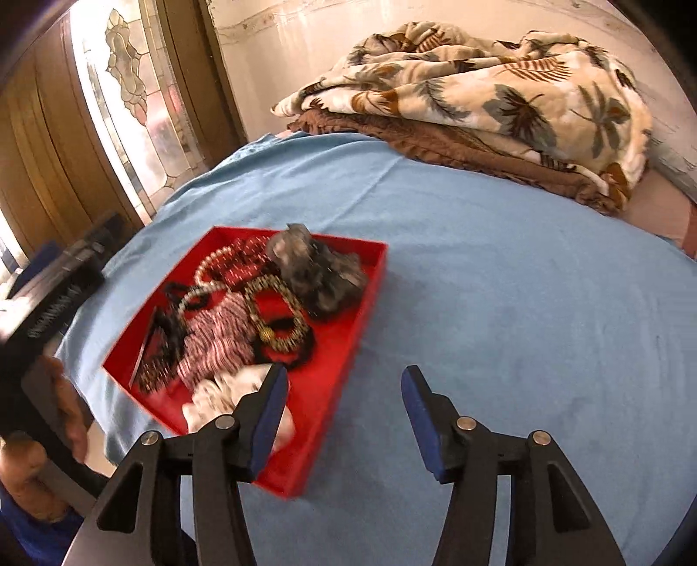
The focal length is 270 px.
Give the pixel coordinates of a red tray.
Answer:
(349, 331)

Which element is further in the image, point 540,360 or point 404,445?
point 540,360

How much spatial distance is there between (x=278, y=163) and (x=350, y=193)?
0.248 m

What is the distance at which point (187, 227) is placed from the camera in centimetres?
42.0

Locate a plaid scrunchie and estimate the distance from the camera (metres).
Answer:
(222, 335), 0.205 metres

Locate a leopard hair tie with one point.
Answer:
(279, 309)

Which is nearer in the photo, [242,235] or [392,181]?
[242,235]

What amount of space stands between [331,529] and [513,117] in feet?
1.934

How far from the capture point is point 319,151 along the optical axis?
526 mm

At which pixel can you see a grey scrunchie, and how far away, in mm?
(314,266), 228 mm

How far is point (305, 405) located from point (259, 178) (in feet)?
1.579

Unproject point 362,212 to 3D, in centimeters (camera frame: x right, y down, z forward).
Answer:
(2.7, -12.7, 36.2)

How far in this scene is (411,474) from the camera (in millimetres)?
153

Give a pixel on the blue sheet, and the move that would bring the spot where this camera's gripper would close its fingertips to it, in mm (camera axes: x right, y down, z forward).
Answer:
(501,270), offset (176, -72, 133)

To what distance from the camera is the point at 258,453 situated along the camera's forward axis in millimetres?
70

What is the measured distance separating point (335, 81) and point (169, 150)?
0.665 m

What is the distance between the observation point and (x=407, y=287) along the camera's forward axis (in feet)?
0.873

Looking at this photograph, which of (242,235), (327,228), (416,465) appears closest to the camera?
(416,465)

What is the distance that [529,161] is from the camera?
0.364 m

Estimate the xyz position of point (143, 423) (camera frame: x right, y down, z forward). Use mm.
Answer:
(-196, 119, 189)

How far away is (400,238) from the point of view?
0.315m

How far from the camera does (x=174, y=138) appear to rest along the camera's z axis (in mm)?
716
